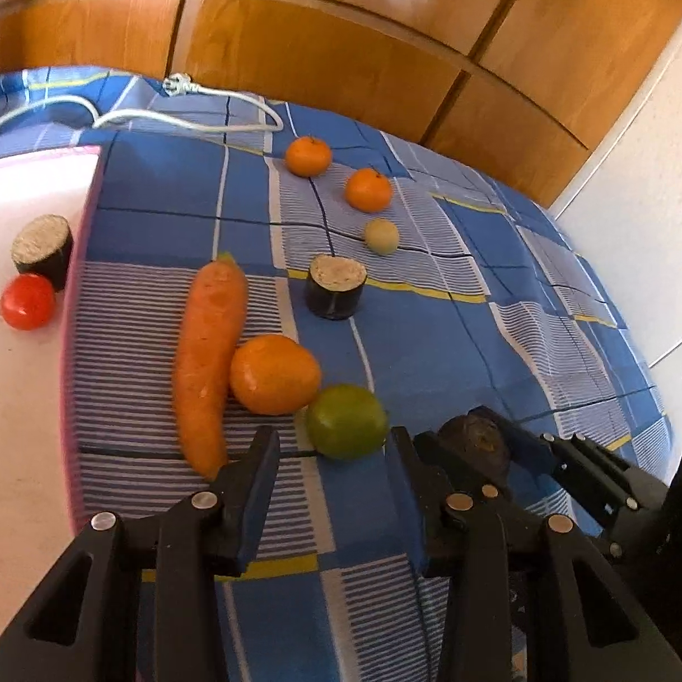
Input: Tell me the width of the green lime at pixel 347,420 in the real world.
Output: 33 mm.
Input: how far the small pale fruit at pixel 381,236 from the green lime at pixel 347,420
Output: 150 mm.
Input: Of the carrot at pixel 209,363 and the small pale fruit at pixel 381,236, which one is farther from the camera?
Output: The small pale fruit.
